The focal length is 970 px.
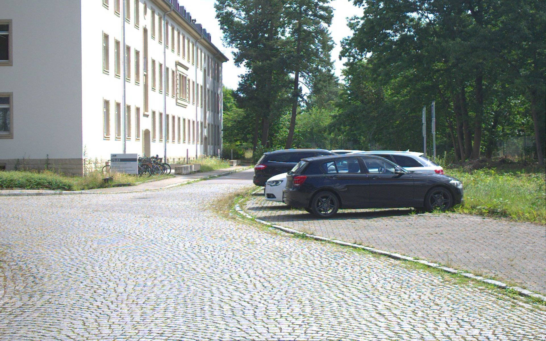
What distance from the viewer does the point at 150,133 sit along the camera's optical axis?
62.7m

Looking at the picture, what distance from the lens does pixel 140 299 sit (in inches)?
389

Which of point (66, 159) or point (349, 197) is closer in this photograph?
point (349, 197)

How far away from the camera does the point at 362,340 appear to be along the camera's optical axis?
7.86 metres

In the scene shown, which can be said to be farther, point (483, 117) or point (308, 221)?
point (483, 117)

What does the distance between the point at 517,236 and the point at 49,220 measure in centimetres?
999

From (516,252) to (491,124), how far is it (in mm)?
57326

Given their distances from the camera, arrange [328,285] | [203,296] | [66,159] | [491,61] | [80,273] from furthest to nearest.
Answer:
[491,61]
[66,159]
[80,273]
[328,285]
[203,296]

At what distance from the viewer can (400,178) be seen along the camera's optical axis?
22.5 metres

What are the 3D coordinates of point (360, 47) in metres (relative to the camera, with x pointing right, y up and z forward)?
(6.97, 9.23, 75.80)

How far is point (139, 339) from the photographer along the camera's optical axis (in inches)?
309

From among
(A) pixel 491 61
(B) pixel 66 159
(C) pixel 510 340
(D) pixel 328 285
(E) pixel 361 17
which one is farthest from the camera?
(E) pixel 361 17

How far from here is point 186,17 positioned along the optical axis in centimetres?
7636

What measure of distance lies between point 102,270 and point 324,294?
3.52m

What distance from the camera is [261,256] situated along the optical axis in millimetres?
14011

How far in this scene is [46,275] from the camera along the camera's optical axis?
1235 cm

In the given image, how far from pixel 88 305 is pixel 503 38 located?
5169cm

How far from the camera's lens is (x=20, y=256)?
1465cm

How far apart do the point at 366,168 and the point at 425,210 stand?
188 cm

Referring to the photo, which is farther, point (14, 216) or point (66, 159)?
point (66, 159)

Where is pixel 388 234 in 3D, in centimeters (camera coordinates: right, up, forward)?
(221, -127, 1834)

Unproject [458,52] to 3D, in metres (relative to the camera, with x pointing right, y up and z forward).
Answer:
(12.27, 7.48, 63.93)

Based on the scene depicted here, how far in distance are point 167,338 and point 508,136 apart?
70839 mm
